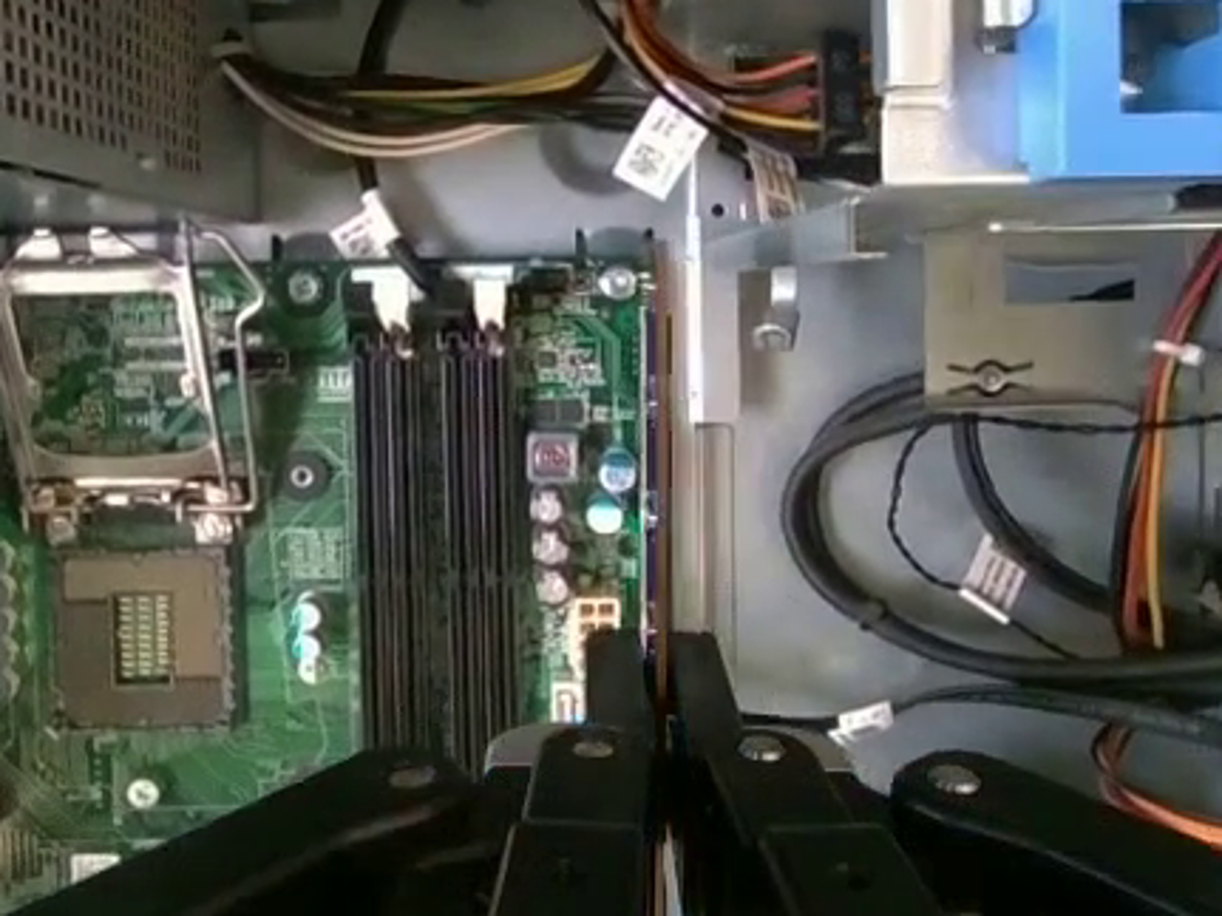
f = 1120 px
### Say the depth of the open processor socket. Measure in inches. A rough figure will do. Answer in a sentence.
I'd estimate 10 inches.

### Is the open processor socket's width under 0.94 inches?
No.

